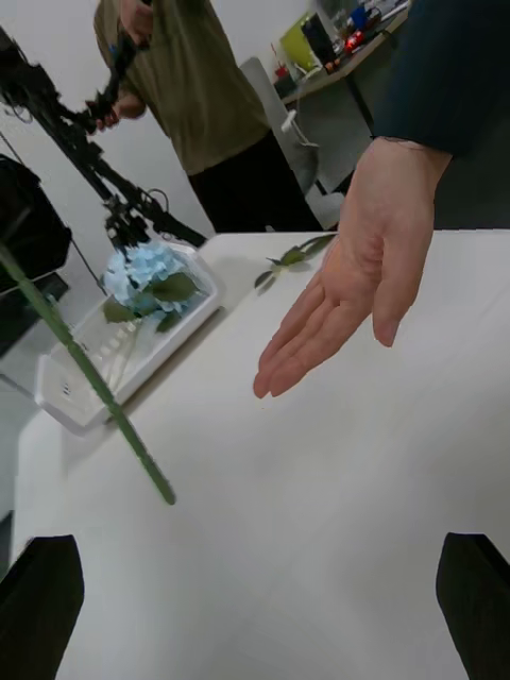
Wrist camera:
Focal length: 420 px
**Question:** Which one's further back, the point at (179,189) or the point at (80,422)?
**Answer:** point at (179,189)

**Question:** Which one's nearer, the open palm seen at (341,287) or the point at (458,20)?
**Answer:** point at (458,20)

**Question:** Report the depth value at the point at (341,474). Report lengths in m.
**Answer:** 0.36

**Question:** At what distance from the camera does the point at (341,55) appear in m?
**Answer:** 1.92

**Question:** camera to the point at (256,23) distance pls
Report lengths in m.
**Answer:** 2.26

**Question:** Give me the direct distance from the open palm seen at (341,287) to the point at (341,55). Report lengths in m.
**Answer:** 2.11

**Question:** Where along the depth axis is the point at (204,223), counting from the camera in m?
**Answer:** 2.44

